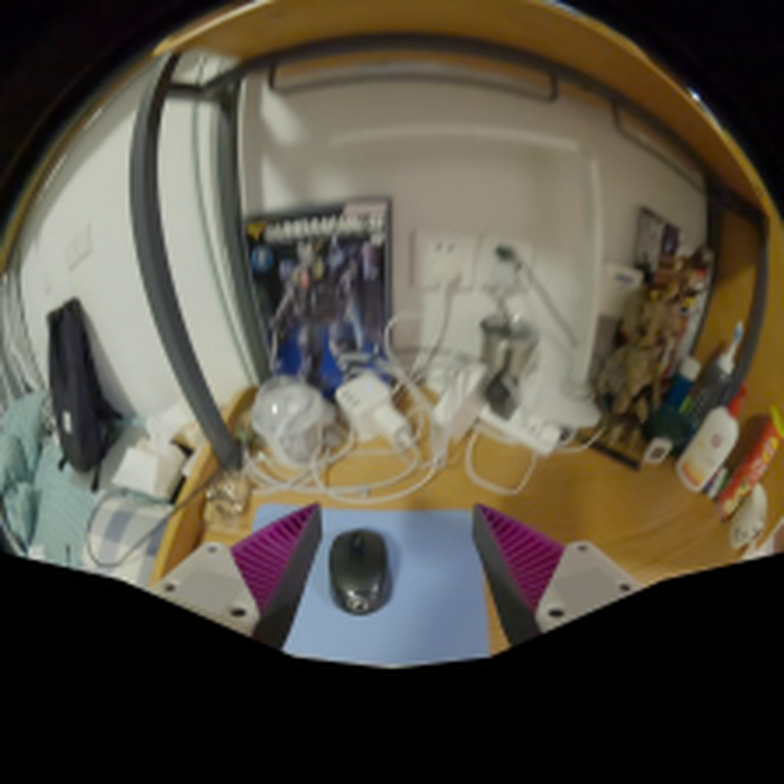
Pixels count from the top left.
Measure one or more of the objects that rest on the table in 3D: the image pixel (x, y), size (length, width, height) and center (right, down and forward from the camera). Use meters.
clear plastic container: [288, 414]; [0.077, 0.076, 0.102]; [-0.126, 0.049, 0.379] m

